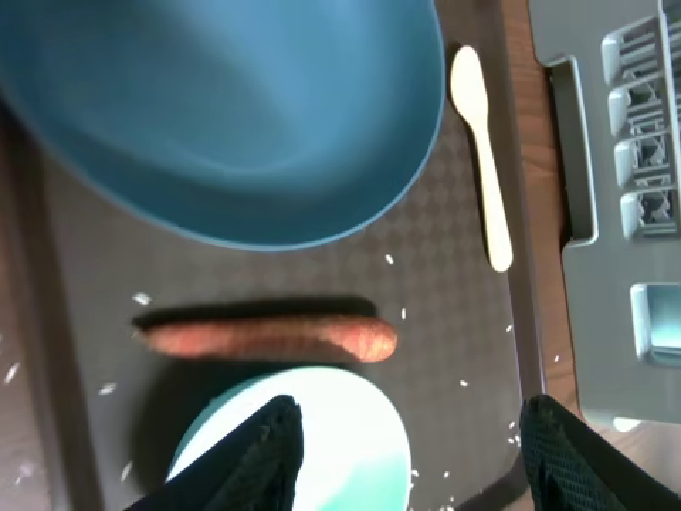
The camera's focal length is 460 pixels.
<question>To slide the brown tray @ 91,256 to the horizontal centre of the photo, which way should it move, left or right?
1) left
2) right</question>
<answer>2</answer>
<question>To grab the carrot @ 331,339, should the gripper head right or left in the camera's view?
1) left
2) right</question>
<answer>1</answer>
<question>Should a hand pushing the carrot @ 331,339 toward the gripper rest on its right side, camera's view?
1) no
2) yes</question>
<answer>1</answer>
